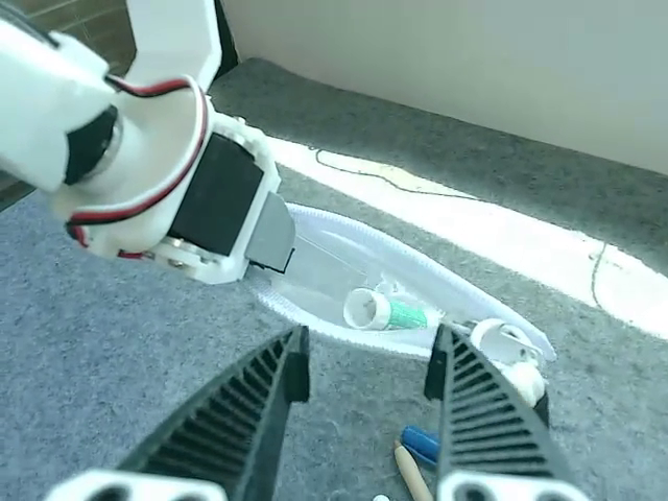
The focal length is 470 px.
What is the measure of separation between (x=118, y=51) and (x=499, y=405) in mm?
710

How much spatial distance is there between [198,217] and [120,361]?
0.308 metres

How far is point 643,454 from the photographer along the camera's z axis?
280 mm

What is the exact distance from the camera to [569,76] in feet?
1.428

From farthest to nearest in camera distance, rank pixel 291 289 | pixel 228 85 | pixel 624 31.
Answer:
pixel 228 85
pixel 624 31
pixel 291 289

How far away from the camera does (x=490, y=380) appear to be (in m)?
0.103

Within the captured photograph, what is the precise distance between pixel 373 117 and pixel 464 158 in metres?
0.141

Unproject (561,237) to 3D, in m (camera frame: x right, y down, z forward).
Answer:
(0.184, -0.012, 0.404)

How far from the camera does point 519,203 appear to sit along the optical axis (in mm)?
439

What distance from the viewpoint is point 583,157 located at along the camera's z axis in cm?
46.9

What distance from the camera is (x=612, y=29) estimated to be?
1.266ft

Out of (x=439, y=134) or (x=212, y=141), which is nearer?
(x=212, y=141)

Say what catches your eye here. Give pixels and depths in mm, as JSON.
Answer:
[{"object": "green tube", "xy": [388, 310], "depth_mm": 196}]

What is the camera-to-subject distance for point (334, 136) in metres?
0.568

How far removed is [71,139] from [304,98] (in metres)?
0.561

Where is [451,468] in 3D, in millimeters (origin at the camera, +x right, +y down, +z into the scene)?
(18, 37, 80)

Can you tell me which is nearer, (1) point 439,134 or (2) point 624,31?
(2) point 624,31

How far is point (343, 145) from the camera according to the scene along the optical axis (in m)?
0.550
